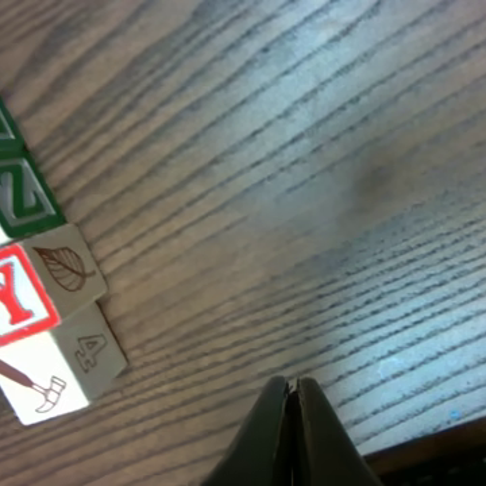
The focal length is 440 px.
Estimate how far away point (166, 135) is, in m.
0.154
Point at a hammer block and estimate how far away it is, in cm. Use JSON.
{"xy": [58, 366], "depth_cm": 14.7}
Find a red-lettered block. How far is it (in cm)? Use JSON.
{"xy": [34, 281], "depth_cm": 14.1}
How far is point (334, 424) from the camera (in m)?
0.070
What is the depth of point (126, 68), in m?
0.150
